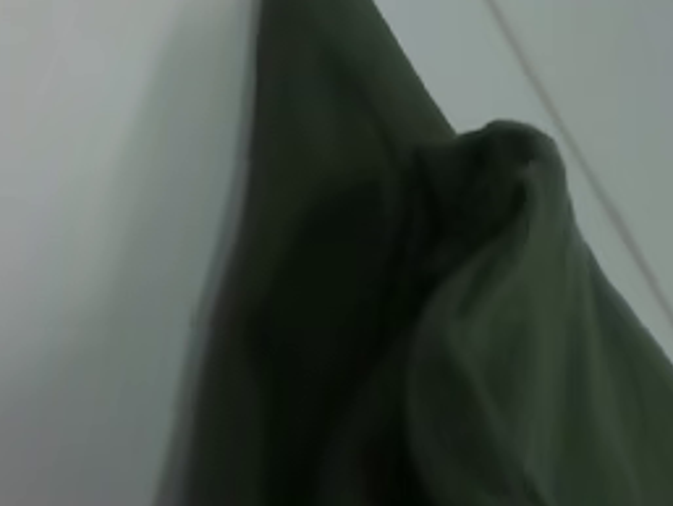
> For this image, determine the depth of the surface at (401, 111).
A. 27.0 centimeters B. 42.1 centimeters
A.
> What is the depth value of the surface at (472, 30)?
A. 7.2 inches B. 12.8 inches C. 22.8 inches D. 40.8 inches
B.
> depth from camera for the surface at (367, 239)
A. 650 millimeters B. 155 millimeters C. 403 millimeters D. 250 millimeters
D.
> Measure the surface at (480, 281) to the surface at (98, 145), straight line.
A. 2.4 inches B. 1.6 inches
A.
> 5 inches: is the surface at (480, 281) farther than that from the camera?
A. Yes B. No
A.
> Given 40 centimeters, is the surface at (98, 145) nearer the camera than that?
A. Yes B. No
A.
